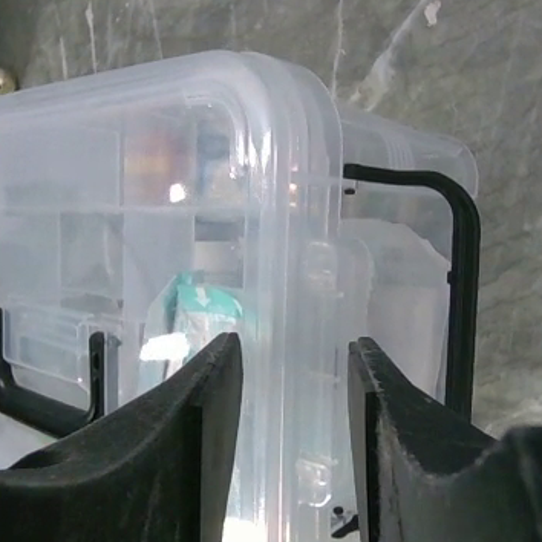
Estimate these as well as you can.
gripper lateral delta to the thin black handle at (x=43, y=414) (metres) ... 0.107 left
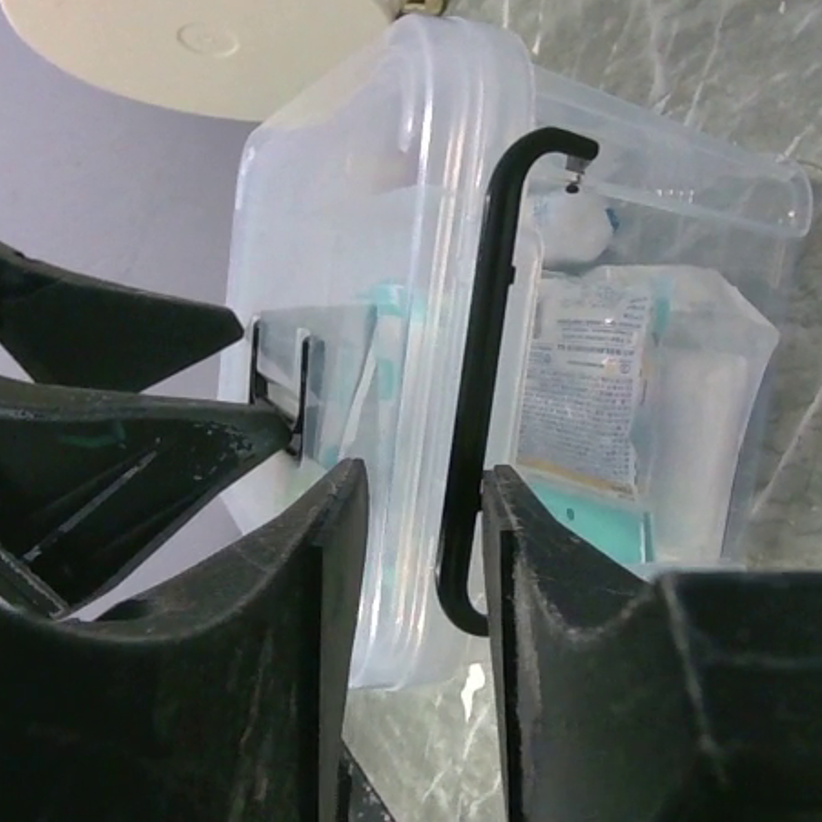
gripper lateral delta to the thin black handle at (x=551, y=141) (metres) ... 0.023 right
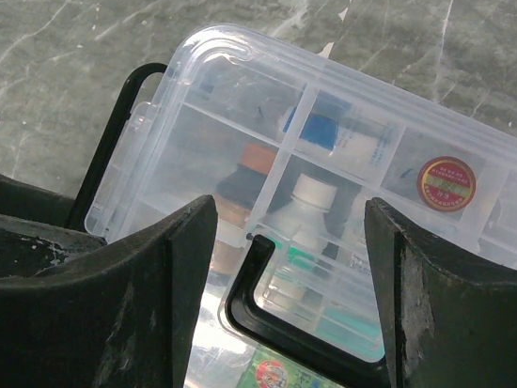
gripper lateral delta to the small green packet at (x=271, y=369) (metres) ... 0.011 left
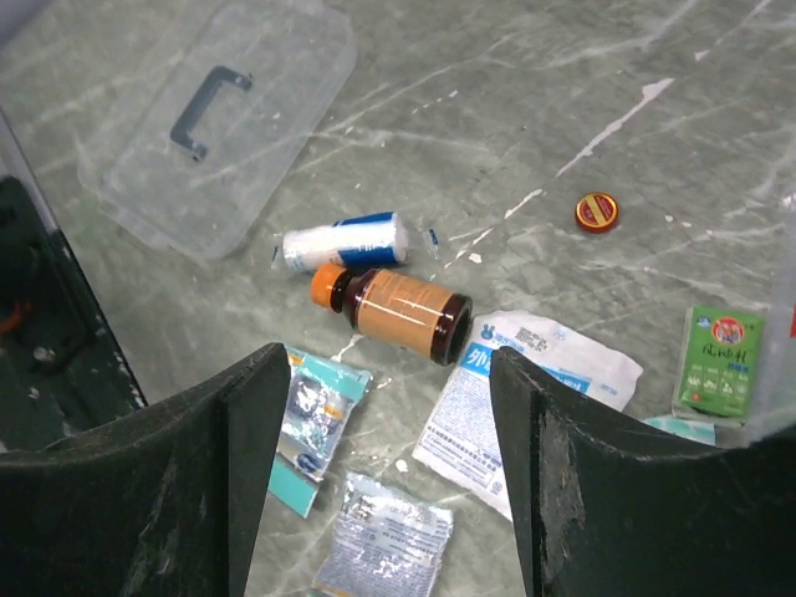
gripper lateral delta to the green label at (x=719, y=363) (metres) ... 0.168 right
